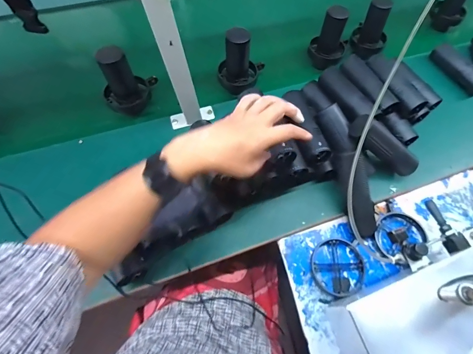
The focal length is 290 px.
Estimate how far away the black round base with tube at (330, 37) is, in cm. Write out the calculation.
Edge pixels: (344, 7), (316, 68)
Actual span: about 17.2 cm
Span in pixels = sqrt((344 - 316)^2 + (68 - 7)^2) = 67 px
Depth = focal length * actual span / span in pixels = 290 * 17.2 / 67 = 74.4 cm
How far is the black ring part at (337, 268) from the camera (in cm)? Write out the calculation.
Edge pixels: (337, 238), (337, 299)
Actual span: about 11.6 cm
Span in pixels = 299 - 238 = 61 px
Depth = focal length * actual span / span in pixels = 290 * 11.6 / 61 = 55.1 cm
